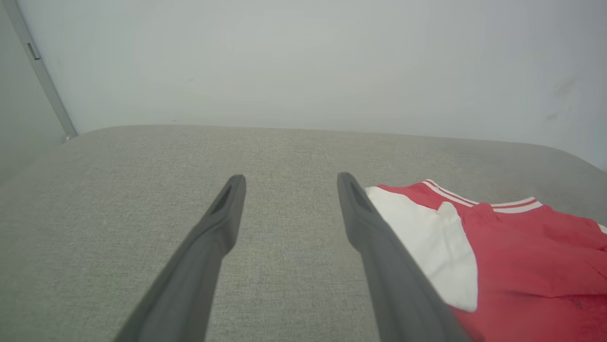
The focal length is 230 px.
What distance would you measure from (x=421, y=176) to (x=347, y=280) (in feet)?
0.699

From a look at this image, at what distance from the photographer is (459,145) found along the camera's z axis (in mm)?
461

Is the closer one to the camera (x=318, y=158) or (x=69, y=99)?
(x=318, y=158)

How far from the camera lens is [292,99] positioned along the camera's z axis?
0.602 m

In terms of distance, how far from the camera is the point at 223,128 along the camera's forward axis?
453 millimetres

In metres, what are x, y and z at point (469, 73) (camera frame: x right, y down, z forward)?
(0.441, -0.239, 0.594)

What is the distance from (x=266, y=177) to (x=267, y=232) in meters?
0.090

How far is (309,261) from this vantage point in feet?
0.718

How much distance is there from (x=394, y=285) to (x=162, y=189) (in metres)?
0.296

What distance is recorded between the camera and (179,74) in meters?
0.551

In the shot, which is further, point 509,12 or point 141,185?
point 509,12

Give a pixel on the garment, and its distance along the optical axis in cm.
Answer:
(512, 247), 20.9 cm

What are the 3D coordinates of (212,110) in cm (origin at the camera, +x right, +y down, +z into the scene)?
(-23.3, -14.0, 60.6)

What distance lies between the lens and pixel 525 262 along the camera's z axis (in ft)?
0.637

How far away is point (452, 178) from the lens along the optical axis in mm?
348

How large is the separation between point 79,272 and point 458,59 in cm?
78.8

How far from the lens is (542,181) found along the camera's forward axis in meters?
0.370

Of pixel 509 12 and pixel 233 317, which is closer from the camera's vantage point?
pixel 233 317
